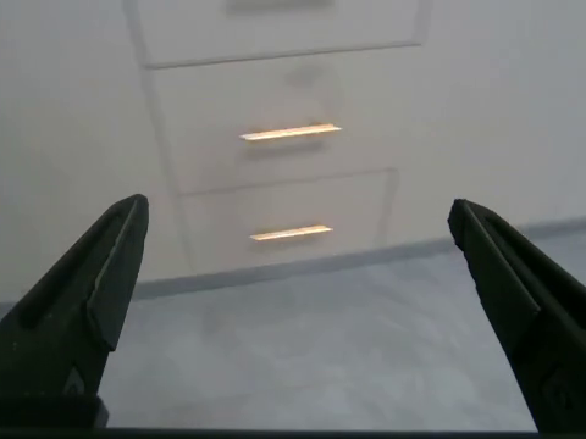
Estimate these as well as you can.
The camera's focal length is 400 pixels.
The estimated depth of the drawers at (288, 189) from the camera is 28 inches.
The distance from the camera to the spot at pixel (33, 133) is 22 inches.
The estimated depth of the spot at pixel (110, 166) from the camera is 24 inches.
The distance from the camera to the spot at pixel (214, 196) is 27 inches.
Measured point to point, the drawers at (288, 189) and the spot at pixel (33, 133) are 16 inches apart.
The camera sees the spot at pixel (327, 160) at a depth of 27 inches.
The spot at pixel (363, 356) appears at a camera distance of 31 inches.
